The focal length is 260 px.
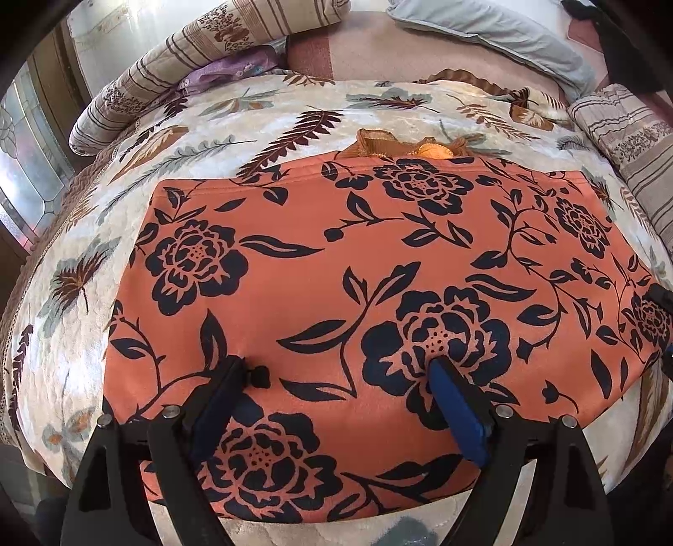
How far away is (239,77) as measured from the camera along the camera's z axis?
0.380 meters

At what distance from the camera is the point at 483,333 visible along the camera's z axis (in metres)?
0.108

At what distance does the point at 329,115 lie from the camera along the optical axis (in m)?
0.300

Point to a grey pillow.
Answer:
(496, 30)

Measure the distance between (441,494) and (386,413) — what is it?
4.7cm

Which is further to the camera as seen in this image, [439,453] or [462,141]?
[462,141]

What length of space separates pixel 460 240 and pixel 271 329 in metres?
0.121

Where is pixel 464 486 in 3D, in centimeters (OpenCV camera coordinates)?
(5.5, 8.4, 7.5)

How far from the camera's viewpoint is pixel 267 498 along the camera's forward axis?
0.079 meters

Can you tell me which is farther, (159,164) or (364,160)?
(159,164)

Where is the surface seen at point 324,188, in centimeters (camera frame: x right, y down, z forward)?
(-0.8, -7.3, 18.0)

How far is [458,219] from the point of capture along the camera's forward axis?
0.155m

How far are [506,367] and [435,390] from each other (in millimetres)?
40

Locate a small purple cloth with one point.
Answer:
(227,69)

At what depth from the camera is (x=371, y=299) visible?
0.410ft

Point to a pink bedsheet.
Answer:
[400, 55]

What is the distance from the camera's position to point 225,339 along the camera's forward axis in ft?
0.390

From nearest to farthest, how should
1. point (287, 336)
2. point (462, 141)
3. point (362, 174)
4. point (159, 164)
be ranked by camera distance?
point (287, 336)
point (362, 174)
point (462, 141)
point (159, 164)

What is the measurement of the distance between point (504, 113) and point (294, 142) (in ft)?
1.409

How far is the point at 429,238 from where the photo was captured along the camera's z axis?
146mm

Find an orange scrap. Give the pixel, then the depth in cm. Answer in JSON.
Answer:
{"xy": [403, 149], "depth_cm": 22.3}
